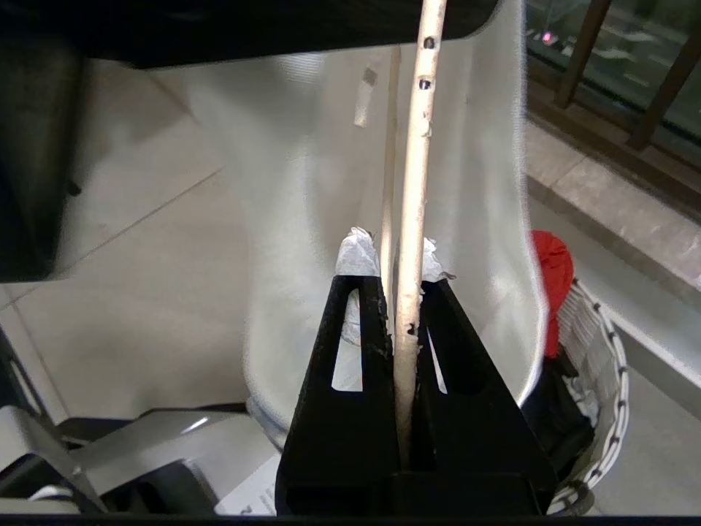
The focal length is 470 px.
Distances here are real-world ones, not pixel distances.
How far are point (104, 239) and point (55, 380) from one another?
0.359 metres

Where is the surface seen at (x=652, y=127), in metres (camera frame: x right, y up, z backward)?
(0.419, 0.188, -0.655)

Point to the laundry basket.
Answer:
[605, 365]

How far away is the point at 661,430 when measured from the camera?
78.0 cm

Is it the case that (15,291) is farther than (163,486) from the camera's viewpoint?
Yes

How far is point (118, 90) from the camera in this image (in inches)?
57.12

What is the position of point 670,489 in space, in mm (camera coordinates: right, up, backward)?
(499, -353, -732)

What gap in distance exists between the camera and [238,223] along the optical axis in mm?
1151

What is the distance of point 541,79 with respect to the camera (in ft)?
2.546

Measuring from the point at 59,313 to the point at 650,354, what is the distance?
1.239 meters

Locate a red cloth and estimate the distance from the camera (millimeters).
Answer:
[552,271], 563 millimeters

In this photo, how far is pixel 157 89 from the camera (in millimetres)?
1425

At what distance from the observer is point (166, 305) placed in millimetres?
1073

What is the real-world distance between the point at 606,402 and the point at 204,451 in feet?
1.627

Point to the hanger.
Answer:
[416, 183]

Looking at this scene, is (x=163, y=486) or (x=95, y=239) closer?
(x=163, y=486)

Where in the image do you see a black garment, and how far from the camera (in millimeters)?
(563, 424), 517 millimeters

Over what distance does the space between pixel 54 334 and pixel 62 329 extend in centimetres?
2.1

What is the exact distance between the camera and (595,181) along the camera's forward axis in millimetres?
734

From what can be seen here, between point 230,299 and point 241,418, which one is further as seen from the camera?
point 230,299

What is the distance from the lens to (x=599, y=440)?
506 mm
